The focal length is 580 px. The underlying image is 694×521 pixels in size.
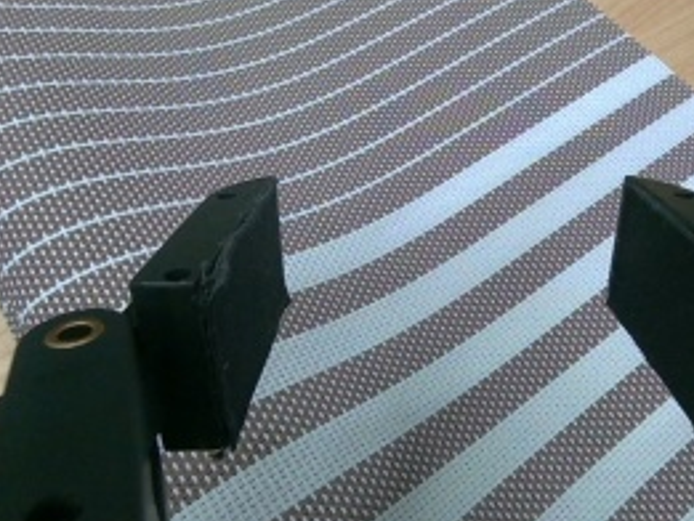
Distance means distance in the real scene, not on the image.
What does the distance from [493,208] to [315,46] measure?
3.58 inches

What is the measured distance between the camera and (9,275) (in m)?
0.153

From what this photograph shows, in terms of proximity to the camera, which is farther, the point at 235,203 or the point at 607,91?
the point at 607,91

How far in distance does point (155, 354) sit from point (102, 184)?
0.105 metres

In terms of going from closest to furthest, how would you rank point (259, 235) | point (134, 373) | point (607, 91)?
point (134, 373), point (259, 235), point (607, 91)

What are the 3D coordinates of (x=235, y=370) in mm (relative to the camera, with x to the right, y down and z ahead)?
(-16, 16, 87)

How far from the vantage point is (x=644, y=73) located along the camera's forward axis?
0.199 meters

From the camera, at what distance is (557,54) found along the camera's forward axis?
0.671 ft

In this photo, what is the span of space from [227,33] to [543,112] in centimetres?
11.9

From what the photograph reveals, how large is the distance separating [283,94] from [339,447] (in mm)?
120

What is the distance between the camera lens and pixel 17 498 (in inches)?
2.14

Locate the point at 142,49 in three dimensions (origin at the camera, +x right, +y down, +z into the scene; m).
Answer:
(-0.072, -0.075, 0.212)

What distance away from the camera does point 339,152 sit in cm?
19.3

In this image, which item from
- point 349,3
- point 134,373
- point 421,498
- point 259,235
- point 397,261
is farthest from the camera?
point 349,3

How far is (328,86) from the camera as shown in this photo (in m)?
0.204

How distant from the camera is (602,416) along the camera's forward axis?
0.152 metres

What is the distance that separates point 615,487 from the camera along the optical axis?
5.71 inches

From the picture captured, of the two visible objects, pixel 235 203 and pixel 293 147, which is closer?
pixel 235 203

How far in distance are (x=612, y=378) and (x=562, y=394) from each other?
0.051ft

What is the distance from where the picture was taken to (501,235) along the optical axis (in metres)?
0.177

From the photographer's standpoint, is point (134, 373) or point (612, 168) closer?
point (134, 373)

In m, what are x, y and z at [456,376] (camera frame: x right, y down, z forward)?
(0.031, 0.032, 0.160)
